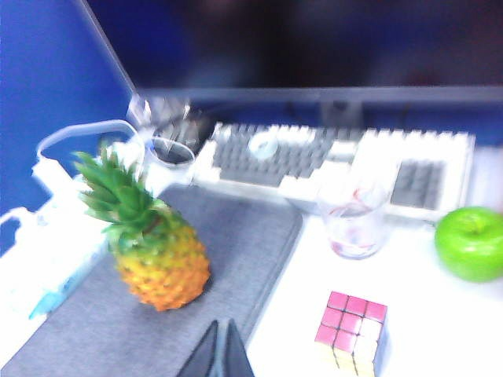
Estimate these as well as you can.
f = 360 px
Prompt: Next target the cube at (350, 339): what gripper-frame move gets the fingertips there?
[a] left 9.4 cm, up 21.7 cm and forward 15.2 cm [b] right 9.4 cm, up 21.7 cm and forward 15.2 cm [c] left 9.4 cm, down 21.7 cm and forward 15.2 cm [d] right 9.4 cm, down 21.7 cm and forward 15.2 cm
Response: [d]

